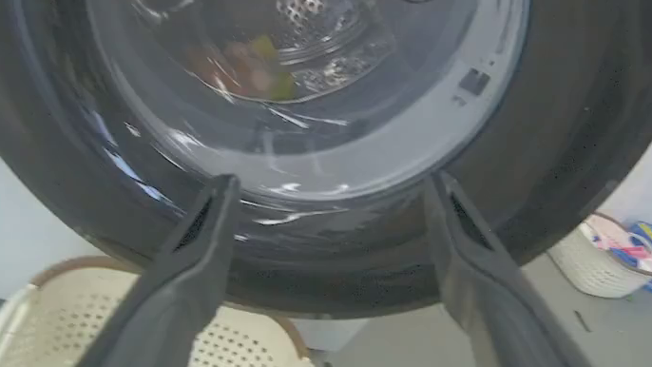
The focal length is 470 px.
Tell me how far into the scene the surface at (21, 43) sits, measured from the camera.
Answer:
32.8 cm.
Tell me how far into the scene the surface at (14, 50) sits, measured from the camera.
Answer:
32.9 cm.
Tell me how far into the scene the surface at (177, 127) sits, measured from the camera.
Answer:
42.6 cm.
Tell me how far into the scene the surface at (619, 319) sits, measured from the camera.
Answer:
131.0 cm.
